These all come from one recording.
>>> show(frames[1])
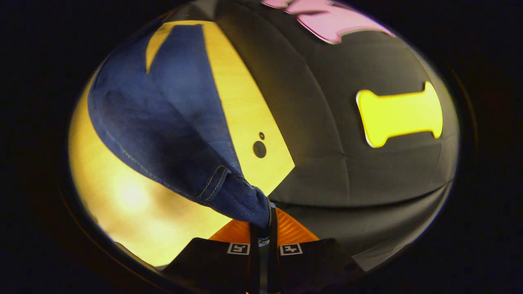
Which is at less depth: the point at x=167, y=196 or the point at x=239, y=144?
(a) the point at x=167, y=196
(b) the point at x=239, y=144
a
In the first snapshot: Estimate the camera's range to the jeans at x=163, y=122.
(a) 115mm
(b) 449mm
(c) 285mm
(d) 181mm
d
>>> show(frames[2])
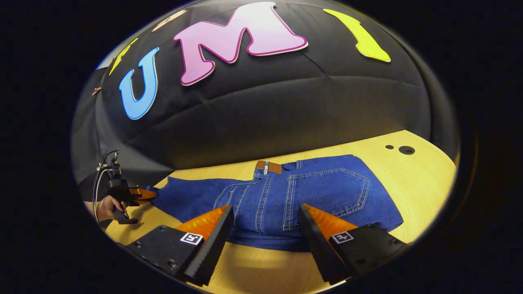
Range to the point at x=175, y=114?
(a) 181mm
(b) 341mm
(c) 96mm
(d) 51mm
b
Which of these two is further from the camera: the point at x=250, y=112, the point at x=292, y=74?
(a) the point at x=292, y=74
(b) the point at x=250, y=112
b
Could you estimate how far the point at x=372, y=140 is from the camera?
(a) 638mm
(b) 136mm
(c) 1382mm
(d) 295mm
d
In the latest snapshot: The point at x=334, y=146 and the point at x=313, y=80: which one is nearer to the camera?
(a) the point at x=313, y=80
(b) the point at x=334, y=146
a
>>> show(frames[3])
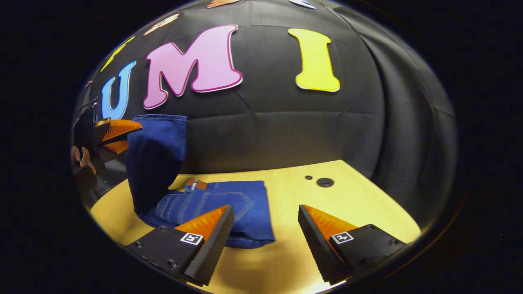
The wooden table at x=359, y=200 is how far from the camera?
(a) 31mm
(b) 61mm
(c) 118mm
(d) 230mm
d
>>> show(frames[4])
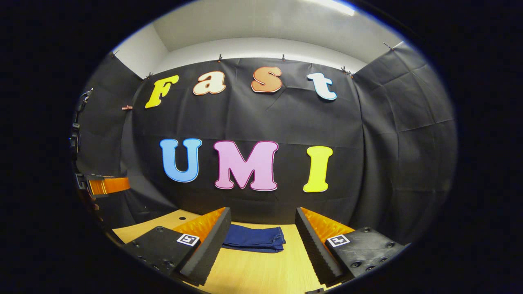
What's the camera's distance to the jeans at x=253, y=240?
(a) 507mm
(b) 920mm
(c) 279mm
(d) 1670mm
a
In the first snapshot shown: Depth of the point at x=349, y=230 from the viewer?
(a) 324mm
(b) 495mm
a
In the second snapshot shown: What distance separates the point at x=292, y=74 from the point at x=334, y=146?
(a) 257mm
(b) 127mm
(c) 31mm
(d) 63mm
a
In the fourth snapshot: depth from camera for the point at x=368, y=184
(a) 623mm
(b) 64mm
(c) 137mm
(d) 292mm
a
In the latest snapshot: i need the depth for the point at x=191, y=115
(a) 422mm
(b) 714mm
b
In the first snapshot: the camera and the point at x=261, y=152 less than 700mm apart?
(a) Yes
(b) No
a
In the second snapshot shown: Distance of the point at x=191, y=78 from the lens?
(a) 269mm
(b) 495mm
a
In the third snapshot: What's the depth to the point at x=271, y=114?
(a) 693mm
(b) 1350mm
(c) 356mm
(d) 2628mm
c
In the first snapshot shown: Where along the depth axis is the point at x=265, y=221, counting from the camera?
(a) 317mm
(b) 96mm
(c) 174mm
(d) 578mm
b
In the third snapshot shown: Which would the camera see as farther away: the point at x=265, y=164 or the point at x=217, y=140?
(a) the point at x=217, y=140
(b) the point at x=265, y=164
b
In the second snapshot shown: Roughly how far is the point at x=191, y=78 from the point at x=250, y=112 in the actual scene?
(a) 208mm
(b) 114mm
a
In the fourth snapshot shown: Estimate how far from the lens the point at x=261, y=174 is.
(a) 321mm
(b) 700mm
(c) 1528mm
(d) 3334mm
b
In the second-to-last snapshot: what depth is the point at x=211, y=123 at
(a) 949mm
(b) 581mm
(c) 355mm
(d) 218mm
c
